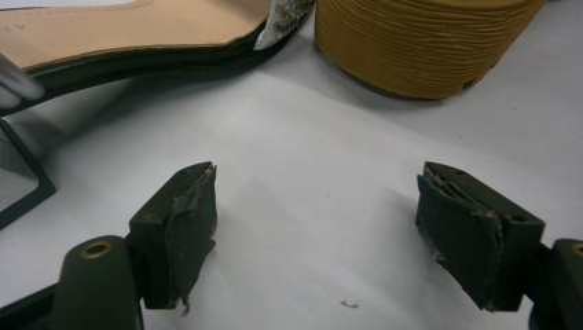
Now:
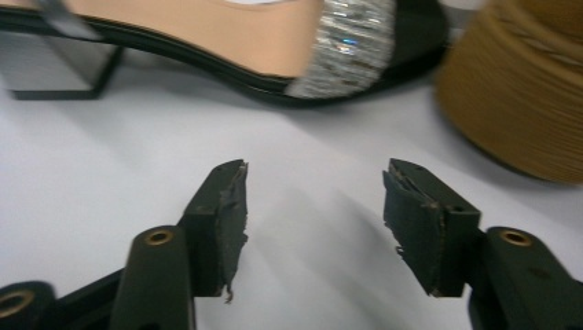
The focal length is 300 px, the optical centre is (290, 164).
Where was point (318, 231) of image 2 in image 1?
hidden
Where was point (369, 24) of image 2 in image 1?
out of view
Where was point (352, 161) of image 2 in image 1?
[235, 102]
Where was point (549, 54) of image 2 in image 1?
out of view
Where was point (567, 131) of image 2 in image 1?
[406, 41]
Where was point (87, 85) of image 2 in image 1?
out of view
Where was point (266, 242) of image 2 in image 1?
[142, 182]
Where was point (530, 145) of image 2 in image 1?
[384, 61]
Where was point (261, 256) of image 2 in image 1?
[137, 195]
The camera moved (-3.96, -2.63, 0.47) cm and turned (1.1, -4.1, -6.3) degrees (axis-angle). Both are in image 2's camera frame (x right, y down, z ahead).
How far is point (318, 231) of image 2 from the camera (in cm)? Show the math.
Match in image 1: hidden, so can't triangulate
Estimated depth ≈ 11.5 cm
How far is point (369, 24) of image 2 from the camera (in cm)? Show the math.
Match in image 1: out of view, so can't triangulate
Estimated depth ≈ 11.6 cm
